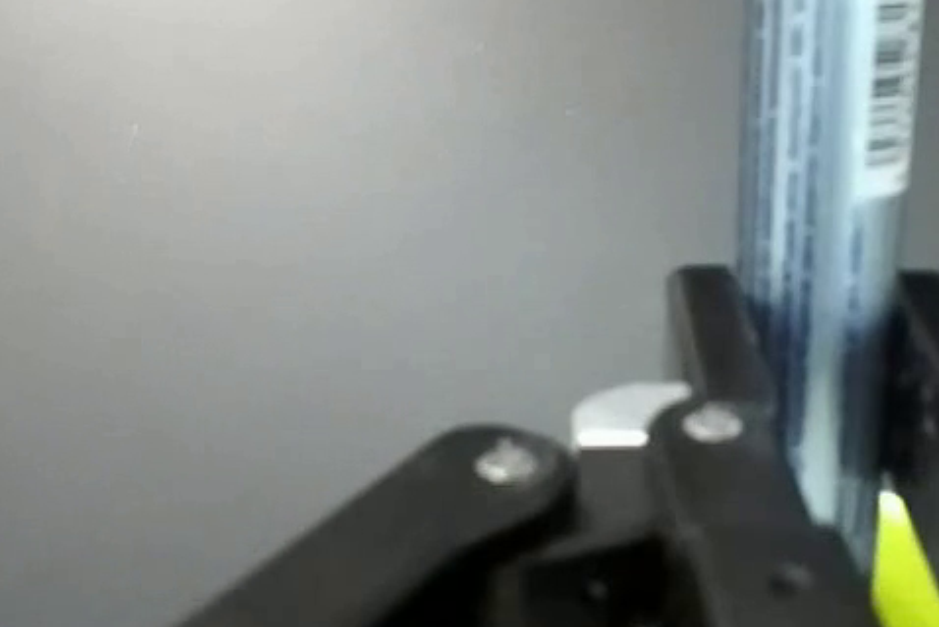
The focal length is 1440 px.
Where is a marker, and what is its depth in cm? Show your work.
Position in the image: (835, 79)
Endpoints: (742, 151), (910, 156)
Apparent size = √((910 − 742)² + (156 − 151)²) = 168 px
True size ≈ 1.8 cm
Distance = focal length × true size / apparent size = 1440 × 1.8 / 168 = 15.4 cm
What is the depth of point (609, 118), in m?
0.345
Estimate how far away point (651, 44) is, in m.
0.354
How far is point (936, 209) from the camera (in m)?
0.336
